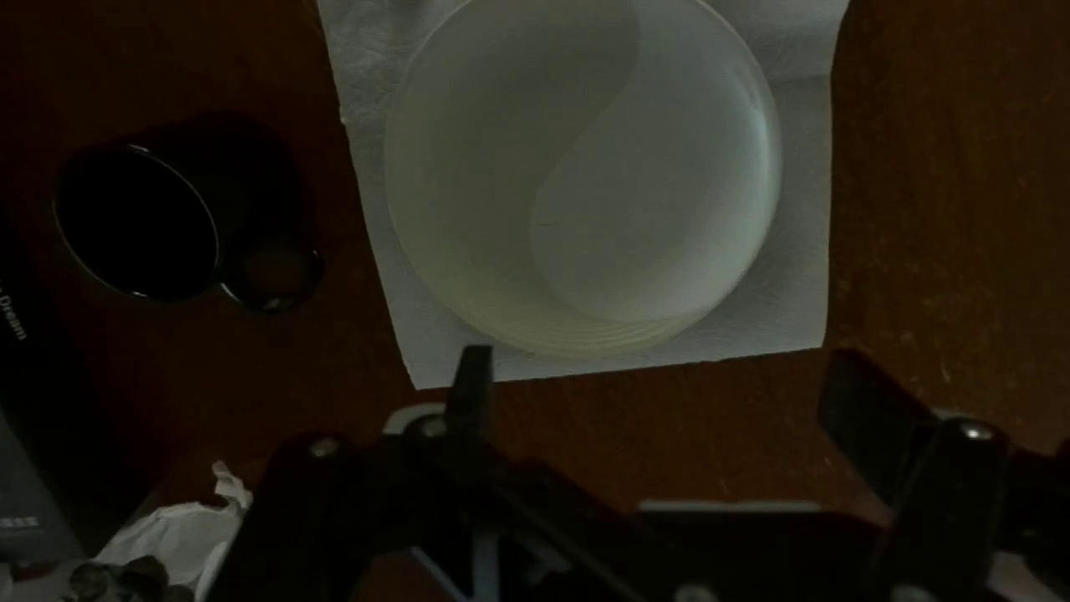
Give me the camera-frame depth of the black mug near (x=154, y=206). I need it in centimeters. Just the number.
33.9
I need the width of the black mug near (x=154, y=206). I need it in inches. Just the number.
3.3
